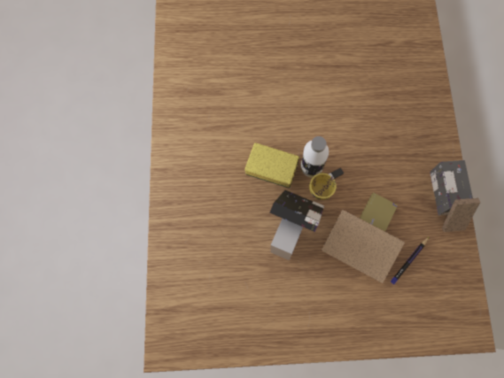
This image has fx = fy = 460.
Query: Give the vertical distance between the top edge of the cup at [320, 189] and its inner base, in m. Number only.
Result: 0.040
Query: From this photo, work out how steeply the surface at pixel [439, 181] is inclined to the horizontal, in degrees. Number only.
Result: 89
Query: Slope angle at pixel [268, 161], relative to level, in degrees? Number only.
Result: 0
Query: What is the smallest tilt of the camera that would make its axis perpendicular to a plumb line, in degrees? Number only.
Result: 74
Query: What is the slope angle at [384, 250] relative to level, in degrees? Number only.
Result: 20
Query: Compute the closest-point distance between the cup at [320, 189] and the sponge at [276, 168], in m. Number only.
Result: 0.040
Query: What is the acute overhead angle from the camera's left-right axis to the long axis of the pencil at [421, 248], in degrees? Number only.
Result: 47
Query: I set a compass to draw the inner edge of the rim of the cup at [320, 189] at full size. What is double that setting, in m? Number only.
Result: 0.052
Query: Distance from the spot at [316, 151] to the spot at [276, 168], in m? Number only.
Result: 0.130
